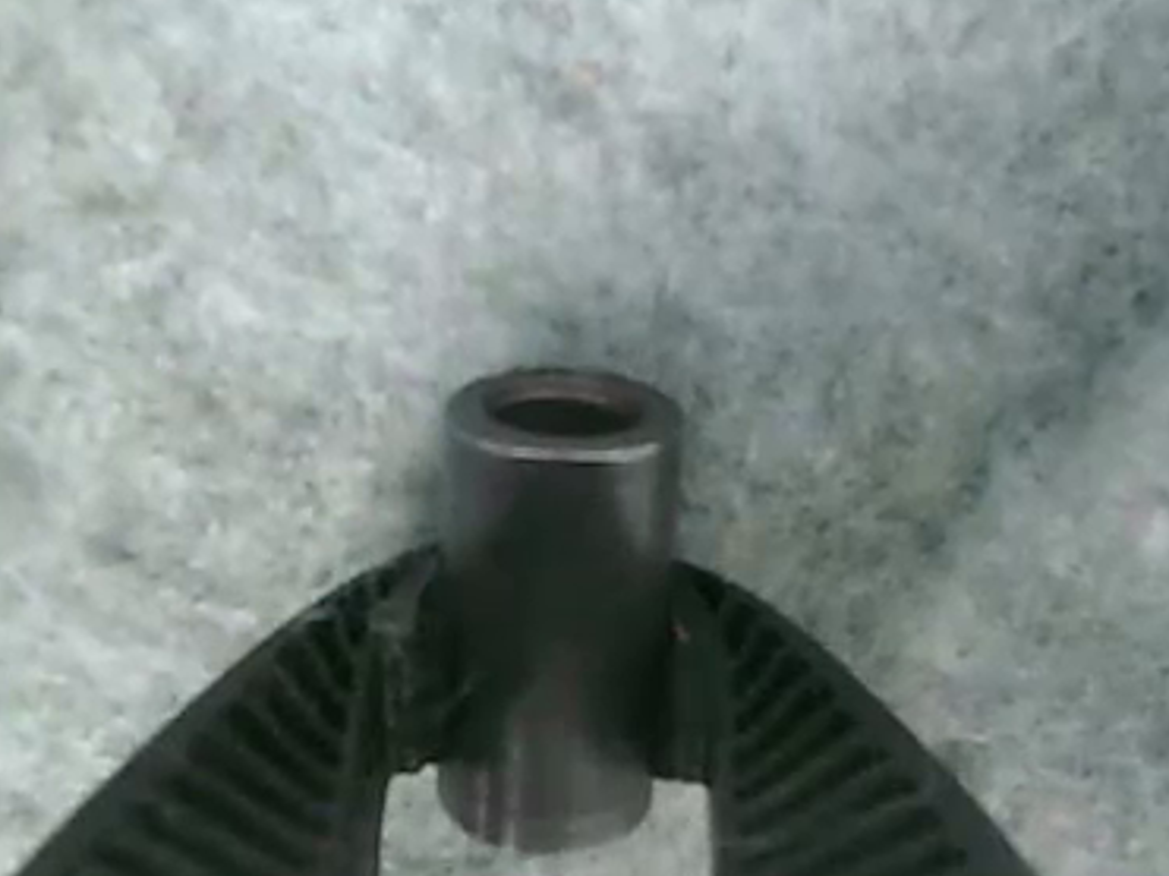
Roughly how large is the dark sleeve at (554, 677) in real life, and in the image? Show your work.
Actual span: about 3.7 cm
Endpoints: (551, 849), (562, 371)
Apparent span = sqrt((562 - 551)^2 + (849 - 371)^2) = 478 px
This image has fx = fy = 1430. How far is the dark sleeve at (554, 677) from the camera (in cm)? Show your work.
Distance = focal length * actual span / apparent span = 1430 * 3.7 / 478 = 11.1 cm
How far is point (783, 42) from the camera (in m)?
0.108
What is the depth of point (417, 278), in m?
0.113
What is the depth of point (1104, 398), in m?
0.116
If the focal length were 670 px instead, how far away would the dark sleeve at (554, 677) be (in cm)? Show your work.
Distance = focal length * actual span / apparent span = 670 * 3.7 / 478 = 5.2 cm
